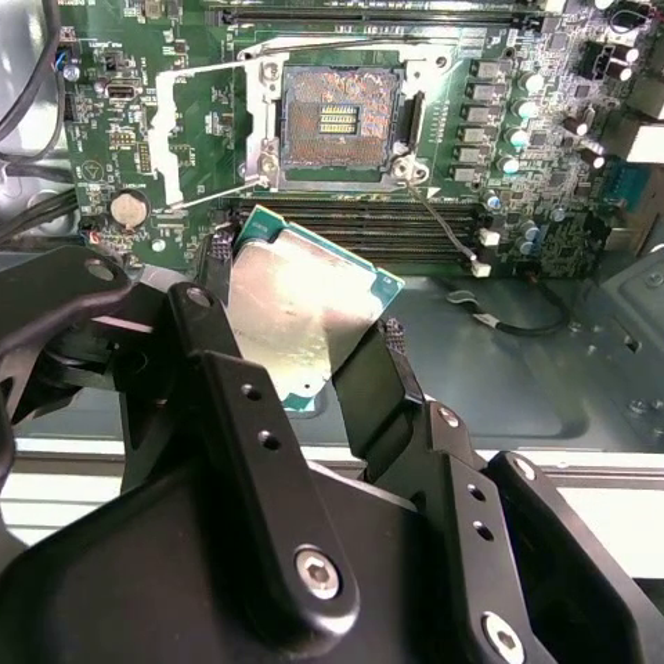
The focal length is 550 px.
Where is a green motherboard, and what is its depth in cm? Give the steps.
Position in the image: (334, 114)
Opposite edges: (68, 138), (601, 138)
Size in pixels = 601 - 68 = 533 px
Physical size ~ 27.9 cm
Depth = focal length * physical size / size in pixels = 550 * 27.9 / 533 = 28.8 cm
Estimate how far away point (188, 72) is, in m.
0.269
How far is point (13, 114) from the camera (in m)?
0.230
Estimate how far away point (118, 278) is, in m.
0.111
